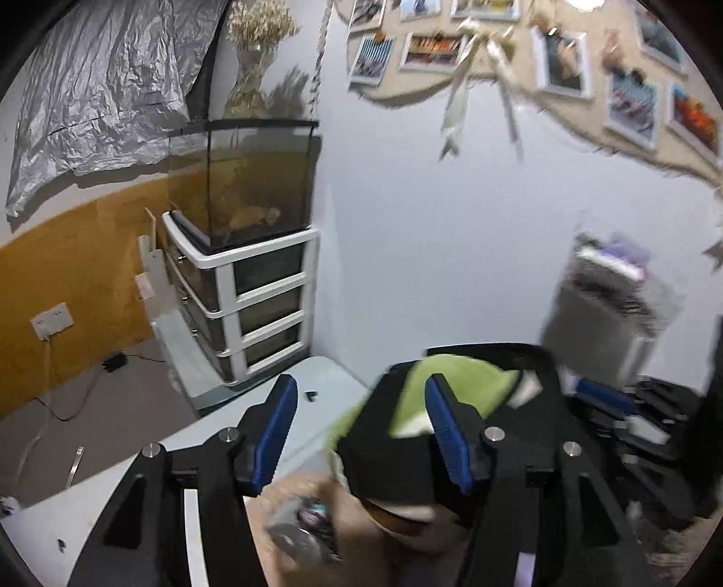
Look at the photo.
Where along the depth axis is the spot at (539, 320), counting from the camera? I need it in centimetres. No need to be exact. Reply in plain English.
The spot at (539, 320) has a depth from the camera of 28 centimeters.
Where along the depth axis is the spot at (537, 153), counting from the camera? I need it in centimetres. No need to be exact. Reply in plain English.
The spot at (537, 153) has a depth from the camera of 21 centimeters.
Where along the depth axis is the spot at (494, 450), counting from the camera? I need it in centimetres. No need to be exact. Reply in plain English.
The spot at (494, 450) has a depth from the camera of 7 centimeters.
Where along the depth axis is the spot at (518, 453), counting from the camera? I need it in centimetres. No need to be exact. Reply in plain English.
The spot at (518, 453) has a depth from the camera of 6 centimeters.
